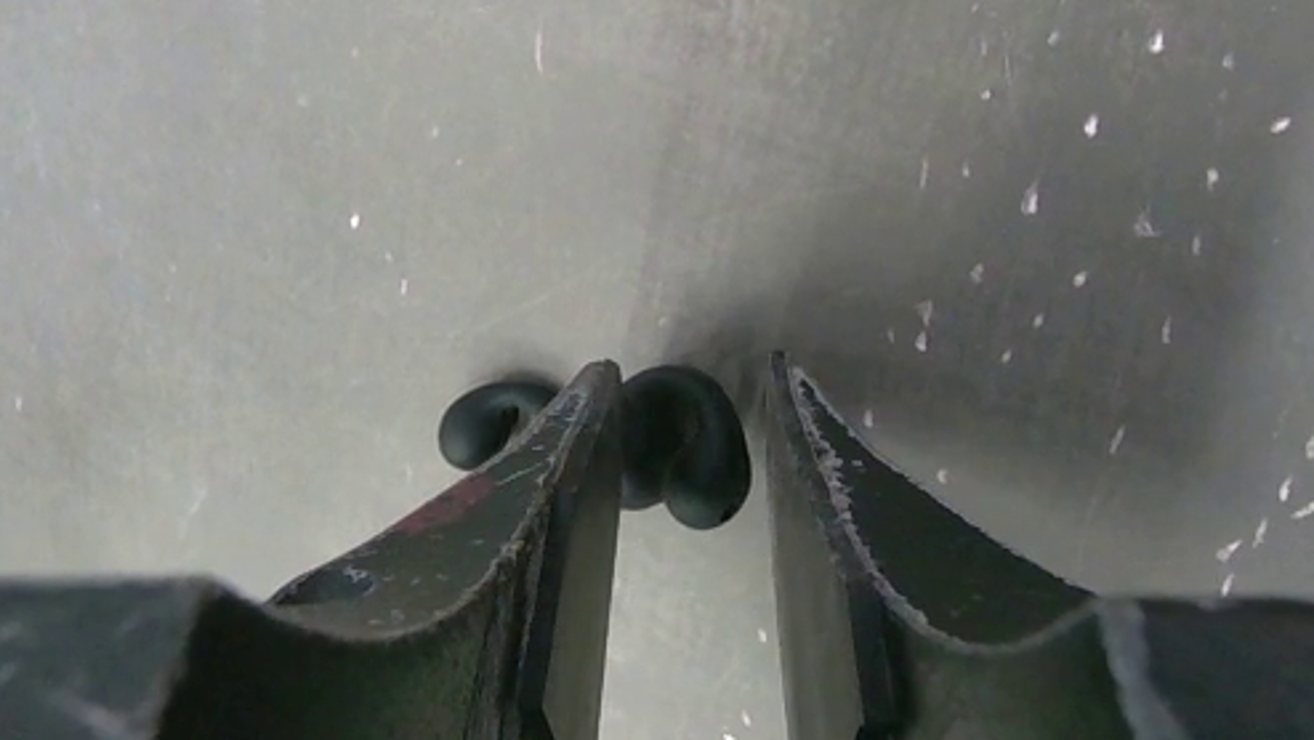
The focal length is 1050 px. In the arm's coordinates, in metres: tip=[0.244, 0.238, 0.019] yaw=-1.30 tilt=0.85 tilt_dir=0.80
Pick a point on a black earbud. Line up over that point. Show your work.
Black earbud: at (684, 443)
Spot straight below the gripper: (720, 375)
Gap right in the image: about -0.004 m
Gap up in the image: about -0.010 m
Image right, in the arm's axes = (cos(yaw), sin(yaw)) = (cos(-1.30), sin(-1.30)) = (0.267, -0.964)
Image up, in the arm's axes = (-sin(yaw), cos(yaw)) = (0.964, 0.267)
Move = gap right * image right + gap up * image up = -0.004 * (0.267, -0.964) + (-0.010) * (0.964, 0.267) = (-0.011, 0.001) m
New position = tip + move = (0.244, 0.238) + (-0.011, 0.001) = (0.233, 0.239) m
Length of the move = sqrt((-0.011)^2 + 0.001^2) = 0.011 m
Lined up to begin with (within 0.02 m)? 0.011 < 0.02, so yes
